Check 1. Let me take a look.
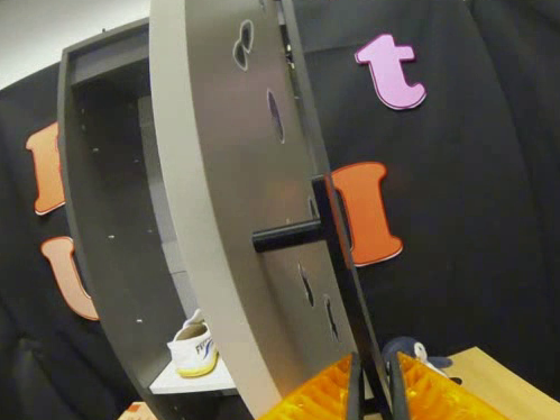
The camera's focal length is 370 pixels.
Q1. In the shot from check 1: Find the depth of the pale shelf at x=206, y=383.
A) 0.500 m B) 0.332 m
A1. A)

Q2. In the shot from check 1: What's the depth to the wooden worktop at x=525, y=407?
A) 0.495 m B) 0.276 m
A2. A)

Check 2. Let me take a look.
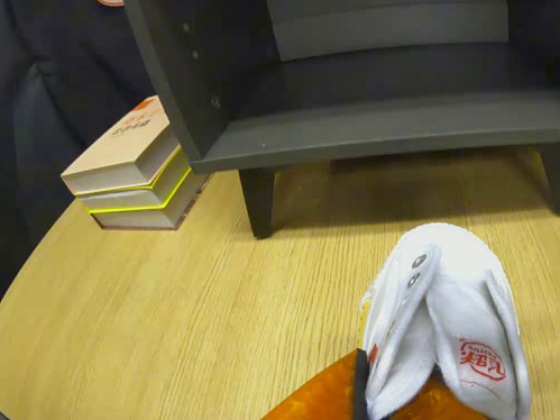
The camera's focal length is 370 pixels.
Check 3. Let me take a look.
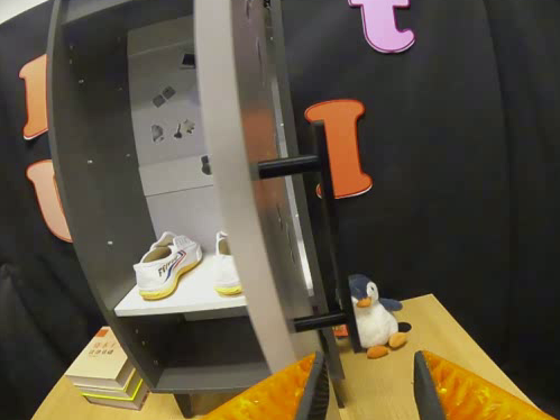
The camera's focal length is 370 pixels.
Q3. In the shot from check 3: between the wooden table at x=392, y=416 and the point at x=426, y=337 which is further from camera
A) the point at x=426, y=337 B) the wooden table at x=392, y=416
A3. A)

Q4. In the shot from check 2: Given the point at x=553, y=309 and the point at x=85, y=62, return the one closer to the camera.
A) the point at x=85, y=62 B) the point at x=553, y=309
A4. B)

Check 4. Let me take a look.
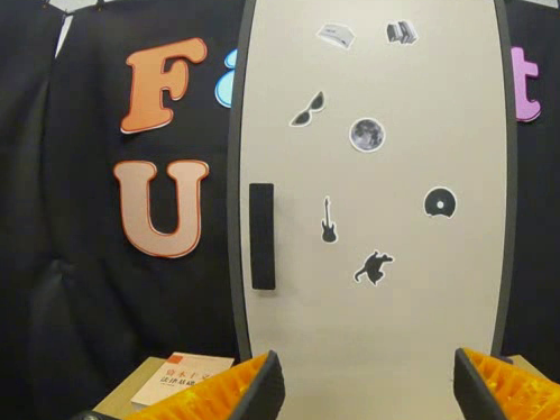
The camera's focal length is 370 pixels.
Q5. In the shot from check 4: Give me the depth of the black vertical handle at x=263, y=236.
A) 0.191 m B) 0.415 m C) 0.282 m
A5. B)

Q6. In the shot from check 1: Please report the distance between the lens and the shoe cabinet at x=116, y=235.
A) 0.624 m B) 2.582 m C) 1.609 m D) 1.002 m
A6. A)

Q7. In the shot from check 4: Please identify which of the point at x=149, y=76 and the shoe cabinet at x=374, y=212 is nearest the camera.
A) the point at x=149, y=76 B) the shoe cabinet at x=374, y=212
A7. B)

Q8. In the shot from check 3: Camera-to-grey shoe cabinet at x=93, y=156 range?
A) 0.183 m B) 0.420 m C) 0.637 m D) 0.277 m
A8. C)

